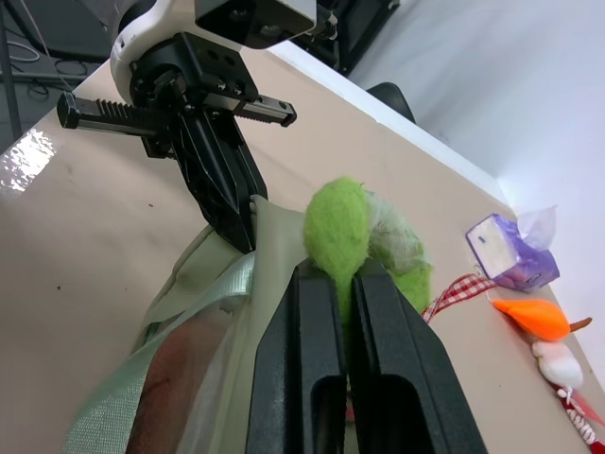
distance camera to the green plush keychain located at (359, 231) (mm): 85
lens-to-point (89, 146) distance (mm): 300
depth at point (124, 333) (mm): 227
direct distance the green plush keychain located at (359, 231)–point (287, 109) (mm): 154
